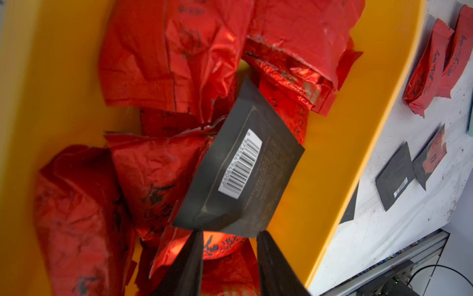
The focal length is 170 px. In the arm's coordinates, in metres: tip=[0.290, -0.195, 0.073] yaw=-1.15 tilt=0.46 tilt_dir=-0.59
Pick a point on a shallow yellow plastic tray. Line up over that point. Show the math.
Shallow yellow plastic tray: pixel (55, 113)
Going straight down, the gripper lands at: (230, 235)
Gap right in the image ≈ -0.064 m
Gap up in the image ≈ 0.068 m
Image right, in the arm's axes = (cos(yaw), sin(yaw)) = (cos(-1.15), sin(-1.15)) = (0.408, -0.913)
Image up, in the arm's axes = (-sin(yaw), cos(yaw)) = (0.913, 0.408)
Move = gap right × image right + gap up × image up = -0.064 × (0.408, -0.913) + 0.068 × (0.913, 0.408) = (0.036, 0.086) m
Goal = tip + move = (0.290, -0.195) + (0.036, 0.086) = (0.326, -0.109) m
Length of the move = √(0.036² + 0.086²) = 0.093 m
Lined up before the move (within 0.02 m)? 0.093 ≥ 0.02, so no
